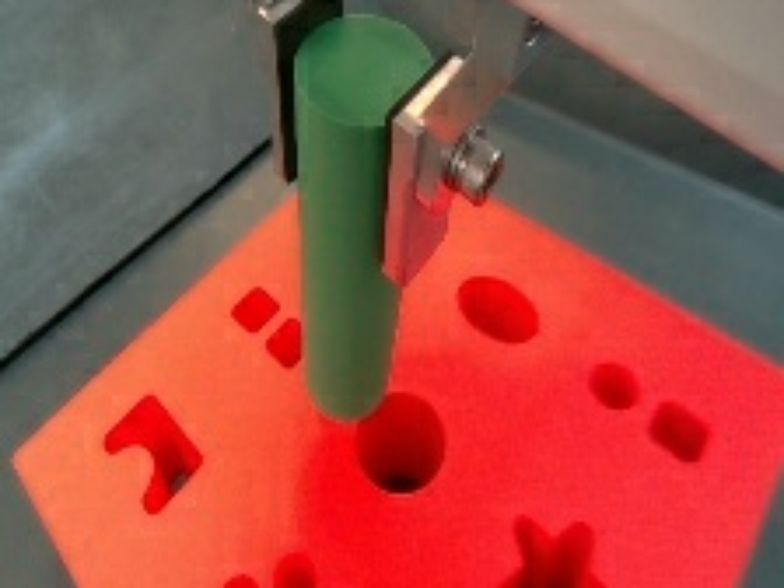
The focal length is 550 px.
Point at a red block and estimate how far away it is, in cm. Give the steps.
Pixel: (544, 537)
Edges: (22, 481), (771, 481)
Size in pixels = 771 - 22 = 749 px
Actual size ≈ 27.9 cm
Depth = focal length · actual size / size in pixels = 550 · 27.9 / 749 = 20.5 cm
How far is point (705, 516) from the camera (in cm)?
18.3
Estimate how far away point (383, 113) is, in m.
0.117
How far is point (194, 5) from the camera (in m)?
0.399
